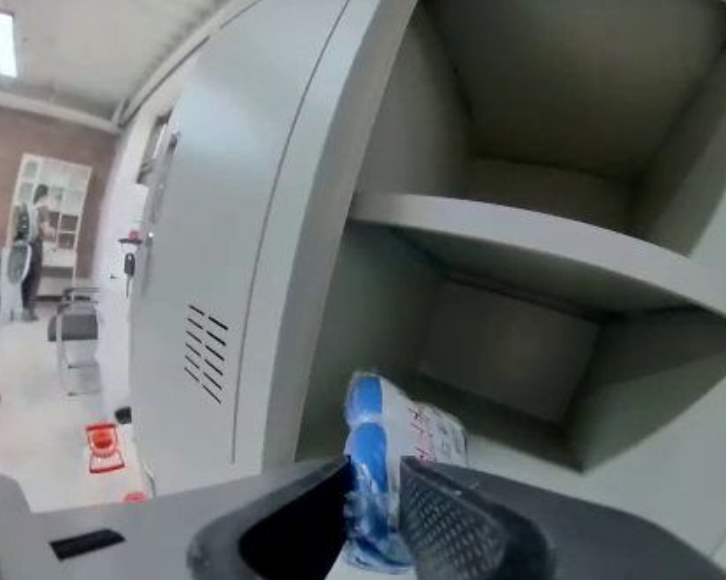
Find the distance between the spot at (x=293, y=144) and the camera. Use inches. Digits only. Answer: 5.7
distance camera the spot at (x=427, y=218)
Use inches. Digits only. Answer: 6.3
Camera-to-spot at (x=344, y=162) range? Use inches. Digits only. Answer: 5.6
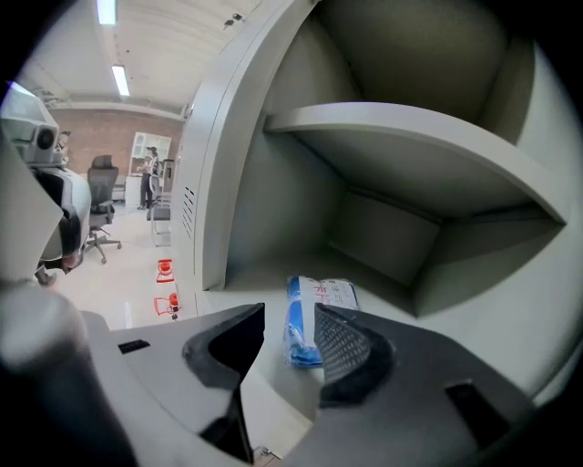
Find the distance between the spot at (x=329, y=321) and the camera. Use inches. Digits only. Answer: 3.0
distance camera the packet at pixel (x=333, y=295)
Use inches. Digits only. Answer: 6.0
Camera-to-spot at (x=290, y=264) range? Use inches. Digits only. Answer: 10.3
